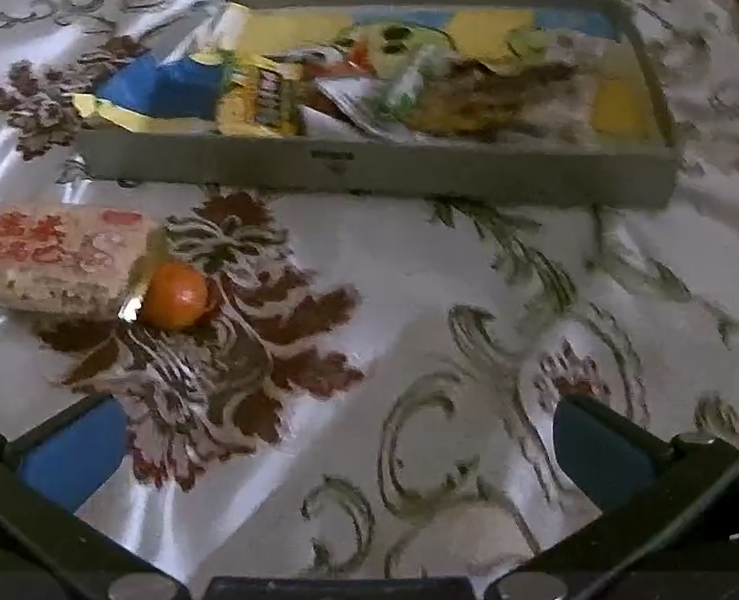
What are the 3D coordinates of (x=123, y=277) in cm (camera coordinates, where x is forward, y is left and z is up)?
(29.0, 11.2, 0.9)

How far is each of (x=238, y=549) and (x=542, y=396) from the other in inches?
4.93

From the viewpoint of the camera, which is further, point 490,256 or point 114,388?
point 490,256

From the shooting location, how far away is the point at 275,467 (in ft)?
0.832

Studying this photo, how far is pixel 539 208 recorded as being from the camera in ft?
1.144

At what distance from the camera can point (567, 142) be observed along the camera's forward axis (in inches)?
13.91

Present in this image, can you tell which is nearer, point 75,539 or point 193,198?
point 75,539

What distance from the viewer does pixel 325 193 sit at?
0.371 metres

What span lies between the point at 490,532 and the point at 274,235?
0.656 ft

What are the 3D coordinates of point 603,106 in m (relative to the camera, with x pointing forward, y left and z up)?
(0.402, -0.154, 0.124)

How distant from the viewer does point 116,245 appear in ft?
0.998

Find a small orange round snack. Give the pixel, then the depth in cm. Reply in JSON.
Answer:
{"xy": [177, 295], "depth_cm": 30.1}

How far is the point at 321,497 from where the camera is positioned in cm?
24.4

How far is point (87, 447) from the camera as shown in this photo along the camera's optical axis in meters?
0.107

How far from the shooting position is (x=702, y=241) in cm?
31.4

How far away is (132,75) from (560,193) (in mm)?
298

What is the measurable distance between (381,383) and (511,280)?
0.289 feet

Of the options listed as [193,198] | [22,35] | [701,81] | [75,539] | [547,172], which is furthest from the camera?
[22,35]
